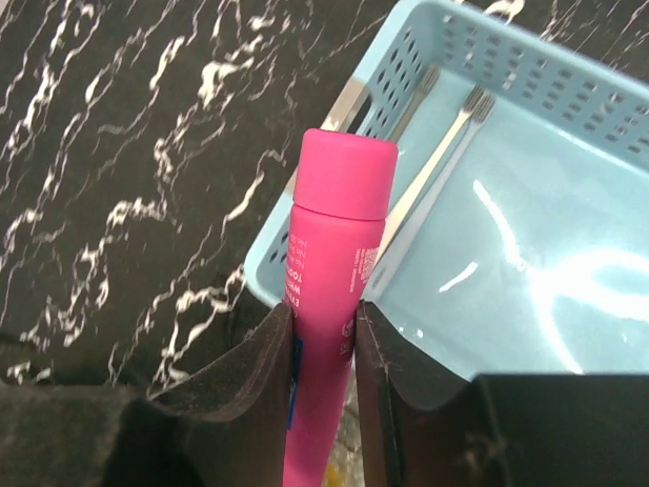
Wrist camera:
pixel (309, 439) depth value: 0.15 m
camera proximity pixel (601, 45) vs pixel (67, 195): pixel (601, 45)
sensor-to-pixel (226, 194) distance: 0.39 m
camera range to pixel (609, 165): 0.31 m
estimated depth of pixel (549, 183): 0.32 m
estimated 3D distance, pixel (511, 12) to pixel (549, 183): 0.13 m
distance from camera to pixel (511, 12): 0.33 m
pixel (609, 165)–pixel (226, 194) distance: 0.29 m
